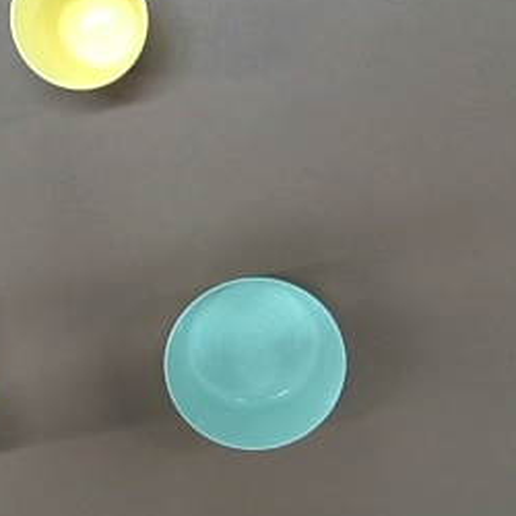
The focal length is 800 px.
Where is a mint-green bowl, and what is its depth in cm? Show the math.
Location: (256, 351)
Endpoints: (166, 363), (345, 363)
Span in pixels = 345 − 166 = 179 px
True span ≈ 12.4 cm
Depth = focal length × true span ÷ span in pixels = 800 × 12.4 ÷ 179 = 55.4 cm
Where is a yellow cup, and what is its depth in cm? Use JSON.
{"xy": [77, 1], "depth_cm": 51.6}
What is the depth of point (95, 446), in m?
0.587
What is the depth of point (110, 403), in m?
0.580
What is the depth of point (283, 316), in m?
0.568
